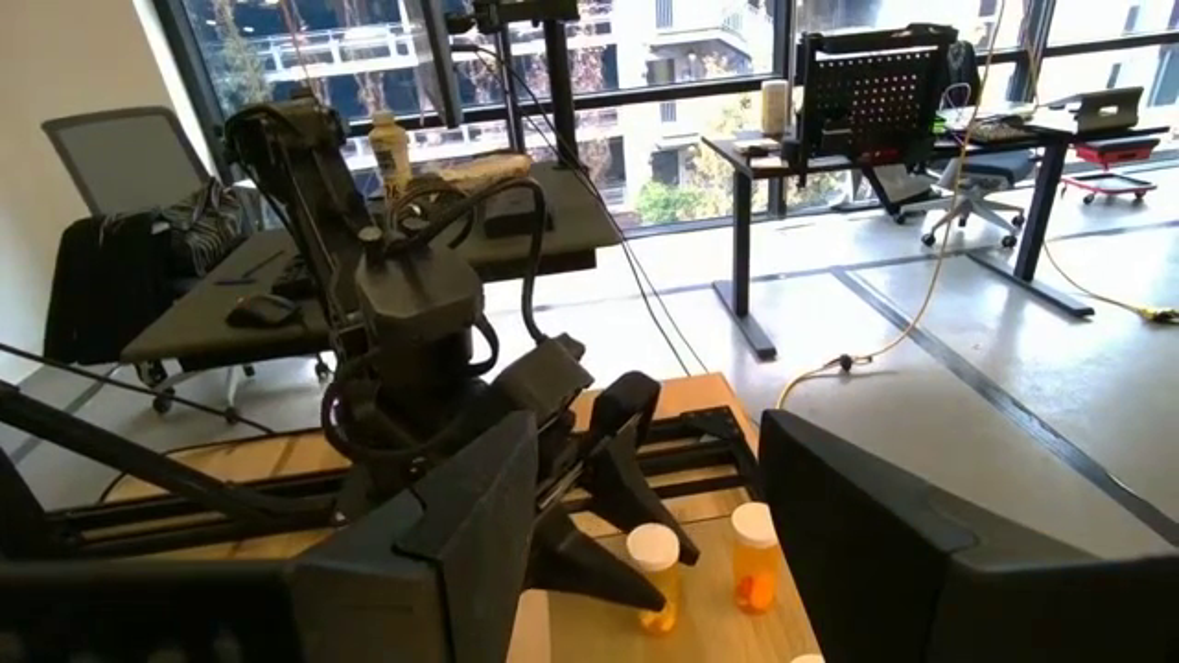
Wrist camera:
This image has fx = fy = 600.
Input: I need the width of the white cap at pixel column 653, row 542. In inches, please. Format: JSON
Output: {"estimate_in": 1.0}
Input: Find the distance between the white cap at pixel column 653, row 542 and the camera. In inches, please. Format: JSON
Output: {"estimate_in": 12.1}
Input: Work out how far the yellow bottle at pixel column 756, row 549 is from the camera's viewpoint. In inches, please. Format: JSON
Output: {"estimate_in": 12.3}
